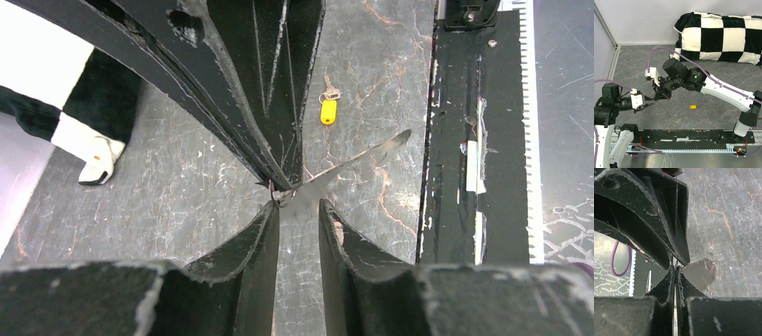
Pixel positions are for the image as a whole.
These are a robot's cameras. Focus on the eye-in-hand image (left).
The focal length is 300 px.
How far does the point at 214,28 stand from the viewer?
0.243 ft

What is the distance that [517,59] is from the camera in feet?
1.362

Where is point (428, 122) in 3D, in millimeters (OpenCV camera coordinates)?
(177, -65, 423)

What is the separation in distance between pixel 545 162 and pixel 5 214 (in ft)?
2.894

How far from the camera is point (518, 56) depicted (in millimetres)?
416

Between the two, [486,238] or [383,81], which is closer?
[486,238]

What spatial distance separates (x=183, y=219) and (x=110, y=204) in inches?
6.19

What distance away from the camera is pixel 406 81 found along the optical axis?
0.453m

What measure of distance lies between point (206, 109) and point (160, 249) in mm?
433

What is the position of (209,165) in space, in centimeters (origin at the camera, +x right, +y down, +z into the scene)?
(-15.0, -0.7, 49.4)

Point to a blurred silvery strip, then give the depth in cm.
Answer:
[364, 155], 42.9 cm

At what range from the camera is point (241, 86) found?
0.295 feet

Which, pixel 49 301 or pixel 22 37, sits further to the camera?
pixel 22 37

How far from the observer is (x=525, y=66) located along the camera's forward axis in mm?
410

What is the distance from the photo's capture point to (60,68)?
0.459 m

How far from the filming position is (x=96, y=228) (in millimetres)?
511

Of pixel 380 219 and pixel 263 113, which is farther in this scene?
pixel 380 219

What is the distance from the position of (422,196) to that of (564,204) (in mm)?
151
